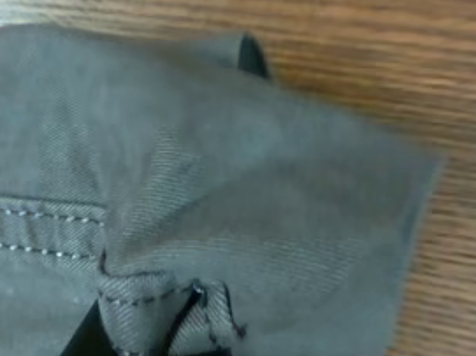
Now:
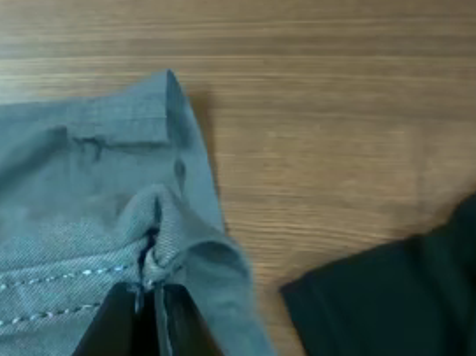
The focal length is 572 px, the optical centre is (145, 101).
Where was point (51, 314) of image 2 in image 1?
out of view
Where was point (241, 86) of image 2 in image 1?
[392, 59]
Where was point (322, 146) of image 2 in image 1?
out of view
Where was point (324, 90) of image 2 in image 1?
out of view
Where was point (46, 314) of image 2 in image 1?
out of view
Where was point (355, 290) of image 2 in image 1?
out of view
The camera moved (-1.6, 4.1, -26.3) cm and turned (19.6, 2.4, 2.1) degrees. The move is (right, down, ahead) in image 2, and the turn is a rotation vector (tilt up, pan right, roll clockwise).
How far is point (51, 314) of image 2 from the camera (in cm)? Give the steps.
Same point in image 1: out of view, so can't triangulate
Estimated depth ~ 35.5 cm
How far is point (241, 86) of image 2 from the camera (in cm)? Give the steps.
Same point in image 1: (392, 59)
Lens distortion: small
Corrected for the turn = (392, 59) rotated by (-19.6, -2.4, -2.1) degrees = (373, 249)
Shift in y = 249 - 86 = 163 px
Pixels from centre = 249 - 101 = 148 px
Depth = (focal length * move down - pixels from centre * move ahead) / shift = (572 * 4.1 - 148 * (-26.3)) / 163 = (2345.2 - (-3892.4)) / 163 = 6237.6 / 163 = 38.3 cm
